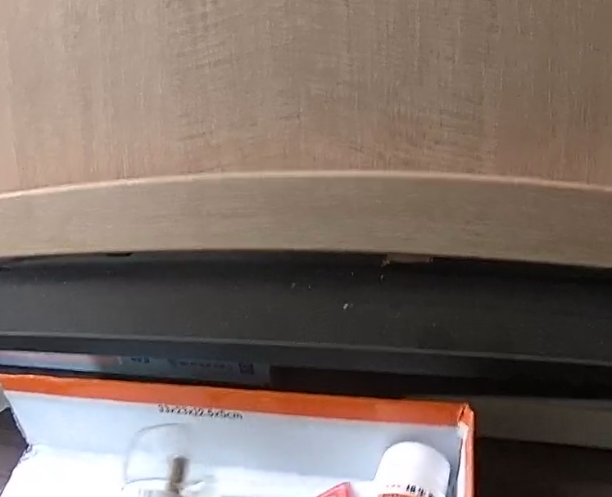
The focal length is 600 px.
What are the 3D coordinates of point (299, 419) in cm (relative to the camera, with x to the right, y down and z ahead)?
(-0.3, 7.0, 24.4)

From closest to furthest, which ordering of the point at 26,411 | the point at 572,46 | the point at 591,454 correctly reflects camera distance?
the point at 572,46 < the point at 591,454 < the point at 26,411

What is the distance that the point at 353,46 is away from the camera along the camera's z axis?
0.26m

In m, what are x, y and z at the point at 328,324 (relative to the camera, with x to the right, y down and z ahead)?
(0.009, 0.030, 0.240)

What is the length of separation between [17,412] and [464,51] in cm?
27.3

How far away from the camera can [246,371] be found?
0.25 metres

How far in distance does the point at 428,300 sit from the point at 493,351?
4.0 cm

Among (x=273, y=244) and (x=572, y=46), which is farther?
(x=273, y=244)

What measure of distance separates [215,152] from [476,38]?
0.13m

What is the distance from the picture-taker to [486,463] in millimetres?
261

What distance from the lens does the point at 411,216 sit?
0.26m

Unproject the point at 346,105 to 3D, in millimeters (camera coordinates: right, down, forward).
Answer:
(18, -64, 266)

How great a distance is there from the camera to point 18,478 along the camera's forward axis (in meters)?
0.28

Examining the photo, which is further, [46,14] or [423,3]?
[46,14]

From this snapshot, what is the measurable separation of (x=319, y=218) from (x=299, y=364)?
0.223 ft

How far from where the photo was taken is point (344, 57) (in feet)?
0.85

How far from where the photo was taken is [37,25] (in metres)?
0.29

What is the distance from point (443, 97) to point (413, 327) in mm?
101

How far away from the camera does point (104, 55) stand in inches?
11.18

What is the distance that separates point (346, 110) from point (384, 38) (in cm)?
3.7

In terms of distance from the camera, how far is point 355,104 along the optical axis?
0.27 metres

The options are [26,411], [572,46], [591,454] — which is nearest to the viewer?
[572,46]

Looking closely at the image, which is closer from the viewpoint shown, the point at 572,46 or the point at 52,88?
the point at 572,46
